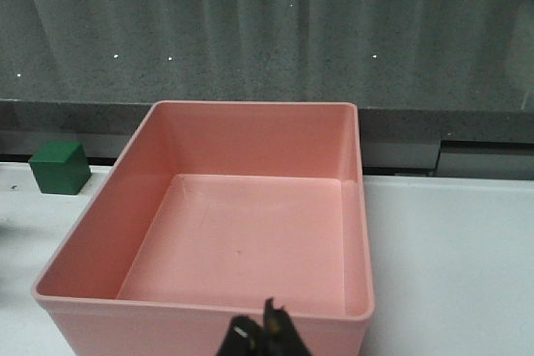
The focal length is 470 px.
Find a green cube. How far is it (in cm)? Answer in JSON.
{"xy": [59, 164], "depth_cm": 57.9}
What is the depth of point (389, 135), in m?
0.574
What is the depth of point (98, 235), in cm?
42.7
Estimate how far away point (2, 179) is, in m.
0.644
